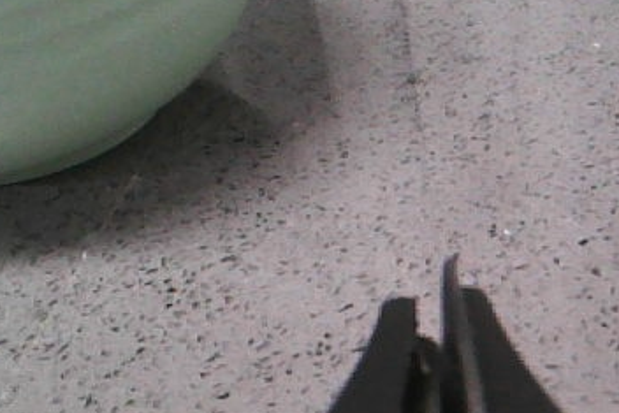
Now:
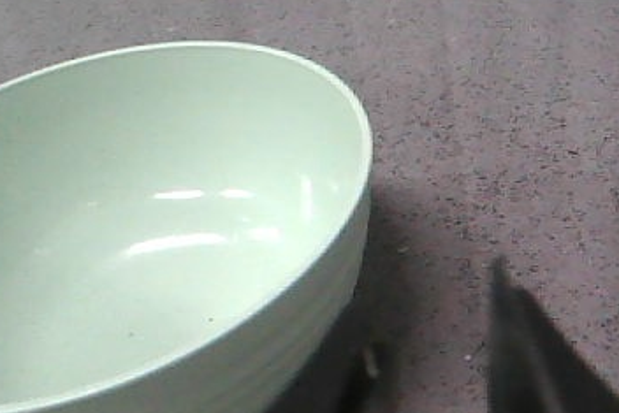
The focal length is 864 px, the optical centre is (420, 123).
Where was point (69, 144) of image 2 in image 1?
out of view
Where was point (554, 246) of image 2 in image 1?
[495, 11]
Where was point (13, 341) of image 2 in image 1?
out of view
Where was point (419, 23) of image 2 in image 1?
out of view
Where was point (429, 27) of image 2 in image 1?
out of view
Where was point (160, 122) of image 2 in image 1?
out of view
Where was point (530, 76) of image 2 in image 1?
out of view
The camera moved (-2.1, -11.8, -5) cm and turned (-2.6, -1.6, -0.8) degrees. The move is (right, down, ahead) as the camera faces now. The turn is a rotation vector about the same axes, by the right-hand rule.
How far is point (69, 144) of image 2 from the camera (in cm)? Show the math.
Same point in image 1: out of view, so can't triangulate
Depth by eye ≈ 39.0 cm
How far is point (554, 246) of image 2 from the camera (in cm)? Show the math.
Same point in image 1: (495, 11)
Lens distortion: small
Without the rotation = (495, 11) rotated by (2.6, 1.6, 0.8) degrees = (522, -28)
Shift in y = -28 − 246 = -274 px
Pixels from centre = -28 − 123 = -151 px
Depth = (focal length × move down − pixels from centre × move ahead) / shift = (864 × (-11.8) − (-151) × (-5)) / (-274) = (-10195.2 − 755) / (-274) = -10950.2 / (-274) = 40.0 cm
